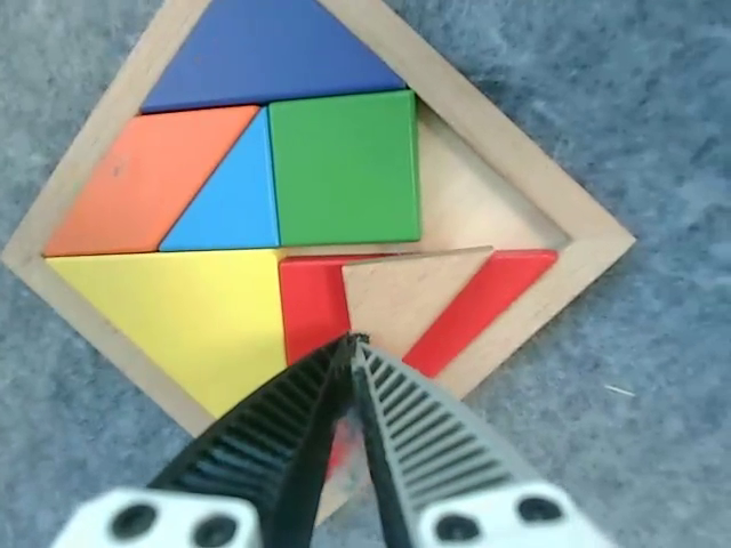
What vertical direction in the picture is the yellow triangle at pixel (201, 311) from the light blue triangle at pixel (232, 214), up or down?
down
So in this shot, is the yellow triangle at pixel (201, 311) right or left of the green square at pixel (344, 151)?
left
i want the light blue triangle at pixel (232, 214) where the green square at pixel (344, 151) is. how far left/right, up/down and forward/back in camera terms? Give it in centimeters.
2.9cm right, 1.4cm up, 0.9cm back
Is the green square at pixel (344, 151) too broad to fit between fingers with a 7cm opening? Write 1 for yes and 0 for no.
0
